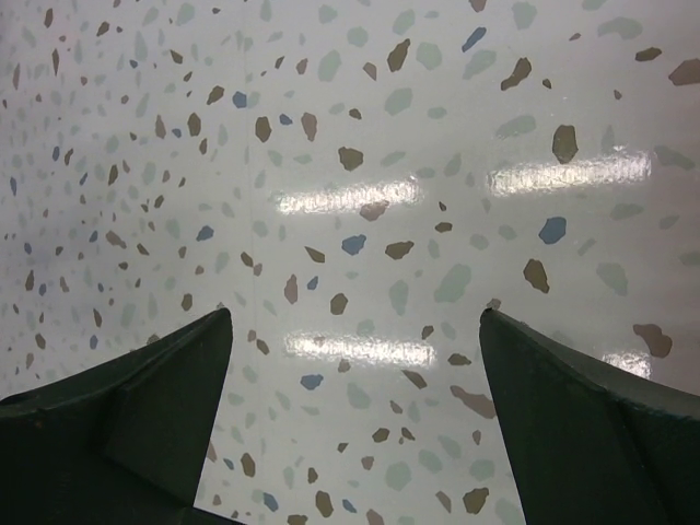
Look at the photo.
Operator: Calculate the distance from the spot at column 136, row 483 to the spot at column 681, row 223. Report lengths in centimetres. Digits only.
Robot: 24.1
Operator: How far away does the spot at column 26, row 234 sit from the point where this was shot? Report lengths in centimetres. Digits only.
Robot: 46.6
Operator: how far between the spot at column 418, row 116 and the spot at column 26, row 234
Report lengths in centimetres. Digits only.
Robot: 45.4
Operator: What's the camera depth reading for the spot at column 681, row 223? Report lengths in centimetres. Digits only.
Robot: 20.4
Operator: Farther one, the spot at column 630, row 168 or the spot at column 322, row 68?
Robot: spot at column 322, row 68
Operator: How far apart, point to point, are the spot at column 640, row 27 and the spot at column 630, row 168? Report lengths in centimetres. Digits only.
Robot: 6.8
